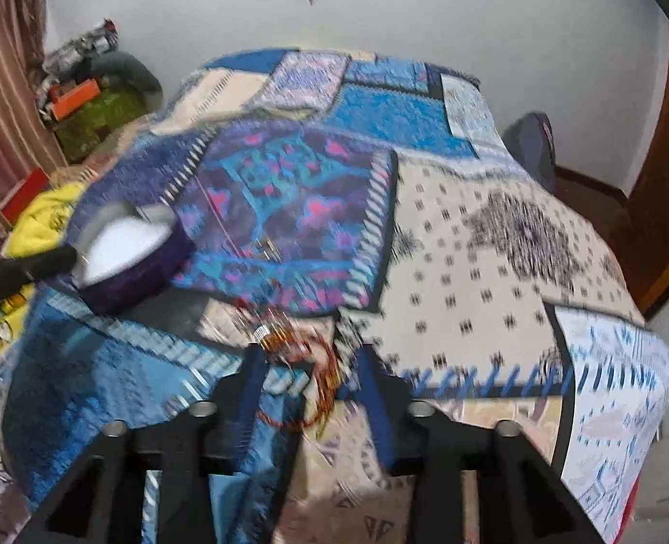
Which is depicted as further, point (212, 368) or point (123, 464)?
point (212, 368)

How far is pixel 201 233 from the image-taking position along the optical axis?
235mm

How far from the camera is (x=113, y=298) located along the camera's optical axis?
171 millimetres

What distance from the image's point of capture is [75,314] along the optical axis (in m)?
0.168

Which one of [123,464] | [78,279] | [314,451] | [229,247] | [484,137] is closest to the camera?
[123,464]

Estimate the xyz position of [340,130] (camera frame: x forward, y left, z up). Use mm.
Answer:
(407, -13, 210)

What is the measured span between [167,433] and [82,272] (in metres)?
0.190

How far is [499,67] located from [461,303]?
1.519 meters

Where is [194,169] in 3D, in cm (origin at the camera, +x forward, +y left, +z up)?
(27.6, 14.5, 11.1)

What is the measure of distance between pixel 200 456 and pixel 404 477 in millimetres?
89

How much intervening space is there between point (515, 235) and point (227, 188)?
0.788 ft

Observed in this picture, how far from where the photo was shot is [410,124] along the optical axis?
0.479 m

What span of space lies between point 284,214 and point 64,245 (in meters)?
0.172

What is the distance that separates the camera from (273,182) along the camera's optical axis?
0.818ft

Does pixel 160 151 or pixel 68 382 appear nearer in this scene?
pixel 68 382

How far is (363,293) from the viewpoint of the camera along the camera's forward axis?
179 millimetres

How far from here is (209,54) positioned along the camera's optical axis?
1160 millimetres

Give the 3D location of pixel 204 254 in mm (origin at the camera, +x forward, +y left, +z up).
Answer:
(222, 103, 14)

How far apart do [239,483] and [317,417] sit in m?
0.055

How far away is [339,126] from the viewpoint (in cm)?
41.8

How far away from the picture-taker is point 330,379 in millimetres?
148

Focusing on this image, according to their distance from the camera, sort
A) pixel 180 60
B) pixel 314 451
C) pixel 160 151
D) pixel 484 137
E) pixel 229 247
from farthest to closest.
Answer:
pixel 180 60, pixel 484 137, pixel 160 151, pixel 229 247, pixel 314 451

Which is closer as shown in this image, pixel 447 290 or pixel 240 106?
pixel 447 290
